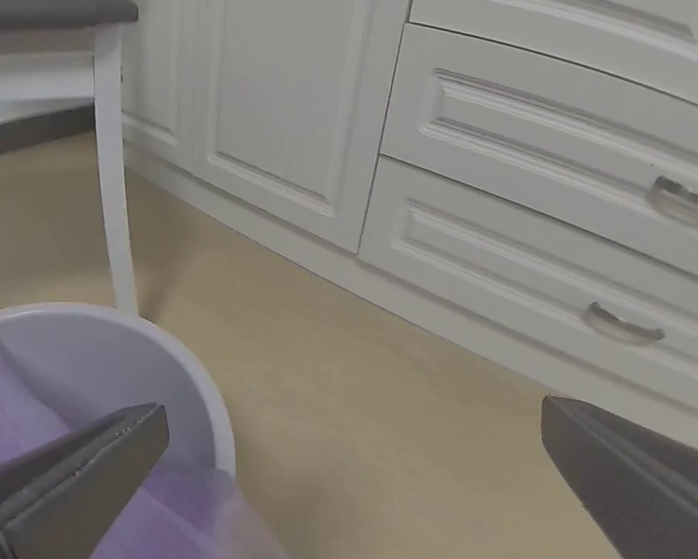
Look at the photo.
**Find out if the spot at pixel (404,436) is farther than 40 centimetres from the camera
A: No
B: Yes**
B: Yes

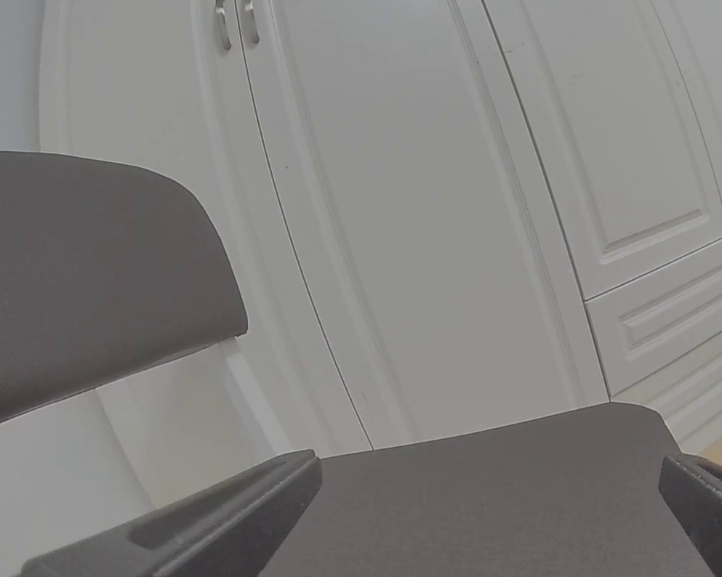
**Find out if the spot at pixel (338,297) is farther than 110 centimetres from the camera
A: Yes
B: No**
B: No

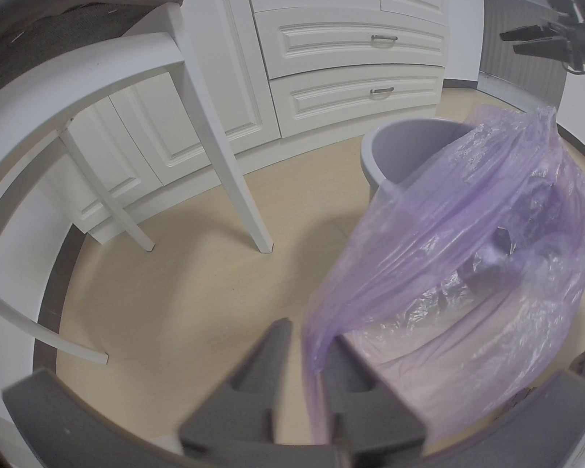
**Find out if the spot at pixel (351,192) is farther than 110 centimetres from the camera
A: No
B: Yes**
A: No

